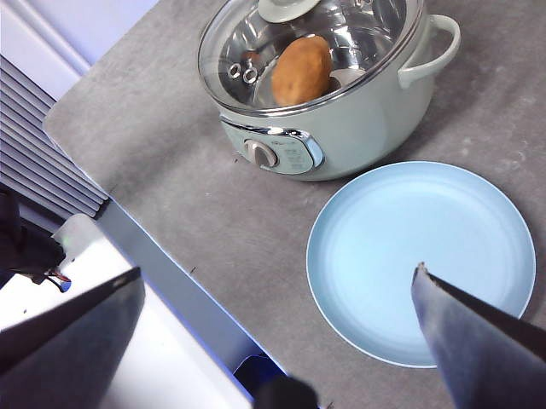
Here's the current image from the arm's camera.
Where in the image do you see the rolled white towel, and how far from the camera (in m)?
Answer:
Can't see any rolled white towel.
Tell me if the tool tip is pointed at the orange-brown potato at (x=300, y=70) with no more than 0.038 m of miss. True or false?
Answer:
False.
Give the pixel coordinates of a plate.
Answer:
(x=419, y=256)
